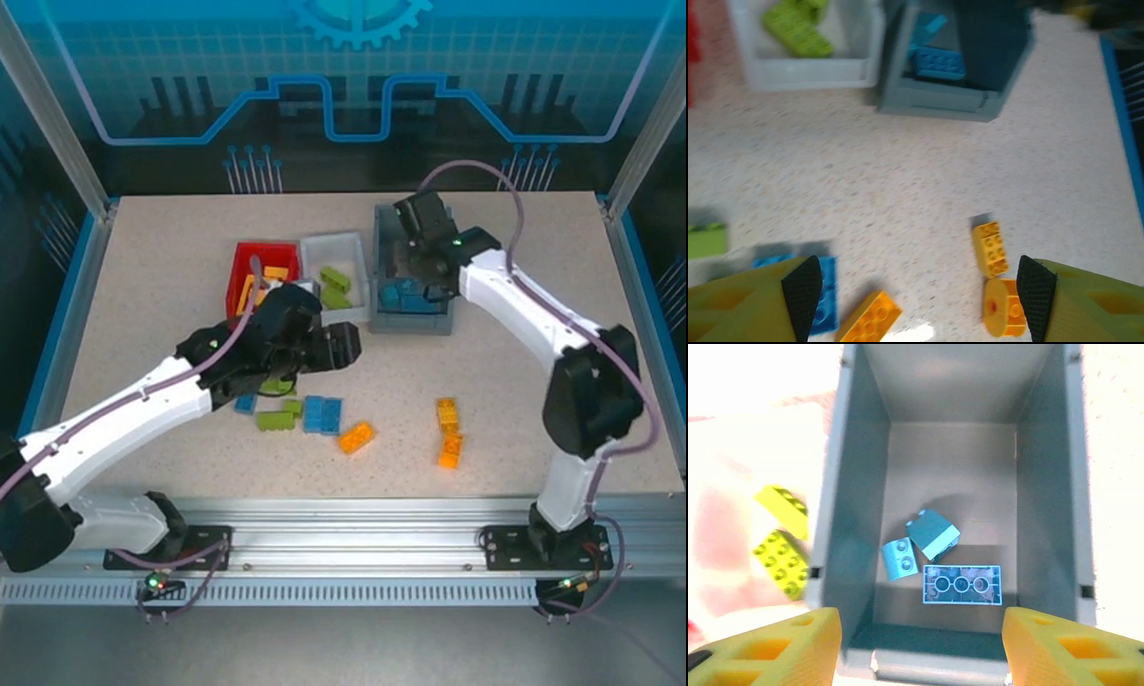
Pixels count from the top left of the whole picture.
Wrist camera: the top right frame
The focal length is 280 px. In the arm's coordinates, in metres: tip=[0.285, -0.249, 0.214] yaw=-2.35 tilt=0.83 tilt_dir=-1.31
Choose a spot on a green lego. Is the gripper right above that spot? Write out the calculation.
Green lego: pixel (706, 238)
Spot straight below the gripper: (819, 245)
Gap right in the image: about -0.087 m
Gap up in the image: about 0.007 m
Image right, in the arm's axes = (cos(yaw), sin(yaw)) = (cos(-2.35), sin(-2.35)) = (-0.703, -0.711)
Image up, in the arm's axes = (-sin(yaw), cos(yaw)) = (0.711, -0.703)
Move = gap right * image right + gap up * image up = -0.087 * (-0.703, -0.711) + 0.007 * (0.711, -0.703) = (0.066, 0.057) m
Goal = tip + move = (0.285, -0.249) + (0.066, 0.057) = (0.351, -0.192) m
Distance to move = sqrt(0.066^2 + 0.057^2) = 0.087 m
Lined up (within 0.02 m)? 0.087 >= 0.02, so no
